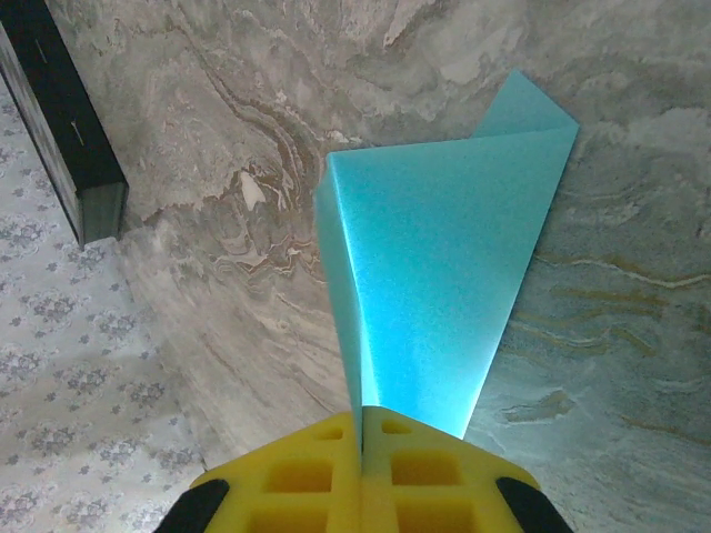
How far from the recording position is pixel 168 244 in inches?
14.17

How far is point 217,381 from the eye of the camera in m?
0.396

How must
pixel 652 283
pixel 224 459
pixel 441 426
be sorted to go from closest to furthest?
pixel 652 283 → pixel 441 426 → pixel 224 459

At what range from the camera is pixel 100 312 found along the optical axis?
0.645m

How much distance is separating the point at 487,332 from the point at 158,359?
2.231ft

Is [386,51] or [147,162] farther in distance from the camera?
[147,162]

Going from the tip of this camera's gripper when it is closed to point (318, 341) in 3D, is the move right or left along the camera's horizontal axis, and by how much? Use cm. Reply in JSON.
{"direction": "left", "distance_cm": 1.9}

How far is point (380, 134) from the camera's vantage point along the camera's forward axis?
4.84 inches

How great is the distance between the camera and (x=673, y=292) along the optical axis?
0.079m

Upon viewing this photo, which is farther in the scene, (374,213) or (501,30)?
(374,213)

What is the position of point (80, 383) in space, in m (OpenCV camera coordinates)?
(-0.399, 0.169, 0.620)

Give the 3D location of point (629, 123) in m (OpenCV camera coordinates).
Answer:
(0.048, -0.025, 0.075)

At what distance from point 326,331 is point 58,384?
59.5cm

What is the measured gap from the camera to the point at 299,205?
6.76 inches

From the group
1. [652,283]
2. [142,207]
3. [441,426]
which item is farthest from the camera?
[142,207]

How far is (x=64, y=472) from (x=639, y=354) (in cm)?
73.8

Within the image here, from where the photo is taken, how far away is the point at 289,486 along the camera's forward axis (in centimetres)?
7.3

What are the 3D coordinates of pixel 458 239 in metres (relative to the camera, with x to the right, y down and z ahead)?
(0.025, -0.007, 0.109)

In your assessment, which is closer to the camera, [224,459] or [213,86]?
[213,86]

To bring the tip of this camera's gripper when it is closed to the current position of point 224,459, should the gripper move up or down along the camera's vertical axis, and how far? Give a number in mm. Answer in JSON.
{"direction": "down", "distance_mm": 197}

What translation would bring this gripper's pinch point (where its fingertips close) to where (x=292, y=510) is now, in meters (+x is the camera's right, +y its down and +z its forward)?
(-0.010, -0.002, -0.035)

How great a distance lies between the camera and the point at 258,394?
0.310 m

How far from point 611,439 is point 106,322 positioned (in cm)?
70.1

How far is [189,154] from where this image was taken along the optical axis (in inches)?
9.71

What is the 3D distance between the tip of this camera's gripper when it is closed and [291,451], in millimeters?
24

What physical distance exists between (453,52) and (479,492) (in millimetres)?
87
